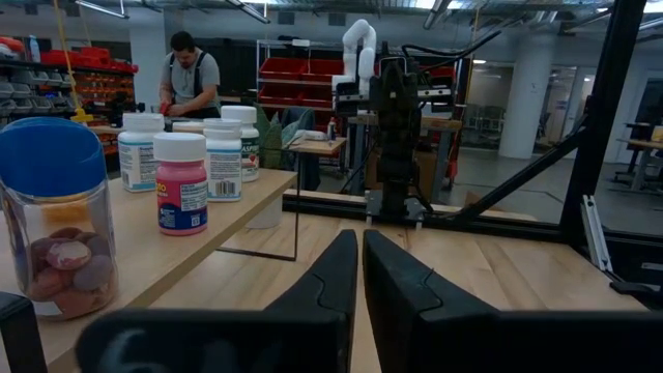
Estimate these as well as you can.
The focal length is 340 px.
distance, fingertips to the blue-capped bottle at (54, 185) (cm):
14.1
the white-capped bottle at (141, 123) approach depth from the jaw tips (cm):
26.2
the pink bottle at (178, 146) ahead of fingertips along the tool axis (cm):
14.9
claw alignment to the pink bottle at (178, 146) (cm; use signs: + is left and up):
12.7, 0.0
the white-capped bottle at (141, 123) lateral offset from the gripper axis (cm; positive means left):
21.7
